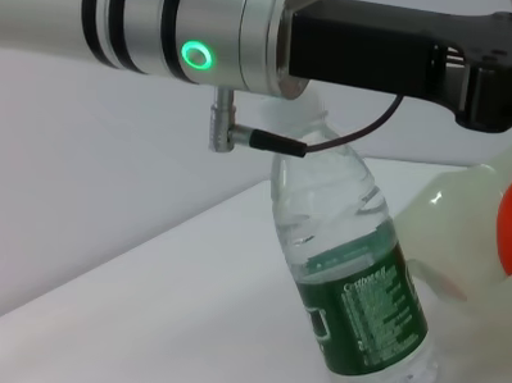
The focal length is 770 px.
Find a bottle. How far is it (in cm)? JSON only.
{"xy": [334, 224], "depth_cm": 39.1}
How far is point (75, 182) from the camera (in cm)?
83.0
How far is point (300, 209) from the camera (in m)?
0.393
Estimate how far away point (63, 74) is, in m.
0.821
